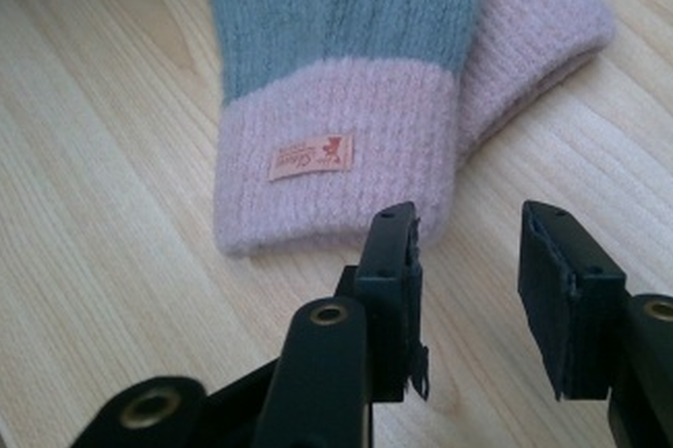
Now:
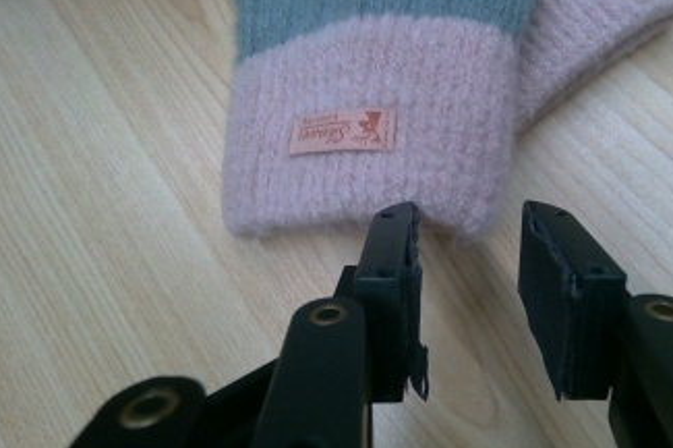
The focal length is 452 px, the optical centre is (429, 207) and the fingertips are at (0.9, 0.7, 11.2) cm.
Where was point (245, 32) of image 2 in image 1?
[230, 78]
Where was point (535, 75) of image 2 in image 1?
[477, 104]
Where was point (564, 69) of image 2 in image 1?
[501, 98]
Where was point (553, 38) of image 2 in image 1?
[491, 72]
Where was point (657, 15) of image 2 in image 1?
[577, 50]
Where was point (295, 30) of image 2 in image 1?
[273, 75]
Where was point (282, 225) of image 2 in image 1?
[264, 242]
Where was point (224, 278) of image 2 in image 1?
[216, 293]
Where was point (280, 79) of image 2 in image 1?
[261, 118]
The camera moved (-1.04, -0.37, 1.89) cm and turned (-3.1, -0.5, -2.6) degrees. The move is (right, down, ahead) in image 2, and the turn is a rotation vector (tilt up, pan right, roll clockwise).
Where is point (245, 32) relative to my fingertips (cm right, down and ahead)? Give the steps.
In image 1: (230, 78)
Lens distortion: small
With the camera's turn undone = (230, 78) rotated by (3.1, 0.5, 2.6) degrees = (238, 43)
Disparity in y = 43 − 32 = 11 px
Pixels from centre = 43 − 207 = -164 px
Depth = (focal length × move down − pixels from centre × move ahead) / disparity = (452 × (-0.37) − (-164) × 1.89) / 11 = (-167.24 − (-309.96)) / 11 = 142.72 / 11 = 13.0 cm
Right of the camera = (x − centre x) × depth / focal length = (245 − 429) × 13.0 / 452 = -5.3 cm
Down from the camera = (y − centre y) × depth / focal length = (32 − 207) × 13.0 / 452 = -5.0 cm
Offset = (right, down, depth) − fingertips = (-5.3, -5.0, 13.0) − (0.9, 0.7, 11.2) = (-6.2, -5.7, 1.8) cm
Would the fingertips close on that exact spot? no
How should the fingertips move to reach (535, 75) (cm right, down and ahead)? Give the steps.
In image 1: (477, 104)
Lens distortion: small
With the camera's turn undone = (477, 104) rotated by (3.1, 0.5, 2.6) degrees = (487, 80)
Disparity in x = 487 − 535 = -48 px
Pixels from centre = 487 − 429 = 58 px
Depth = (focal length × move right − pixels from centre × move ahead) / disparity = (452 × (-1.04) − 58 × 1.89) / (-48) = (-470.08 − 109.62) / (-48) = -579.7 / (-48) = 12.1 cm
Right of the camera = (x − centre x) × depth / focal length = (535 − 429) × 12.1 / 452 = 2.8 cm
Down from the camera = (y − centre y) × depth / focal length = (75 − 207) × 12.1 / 452 = -3.5 cm
Offset = (right, down, depth) − fingertips = (2.8, -3.5, 12.1) − (0.9, 0.7, 11.2) = (1.9, -4.2, 0.9) cm
Would the fingertips close on that exact spot? no
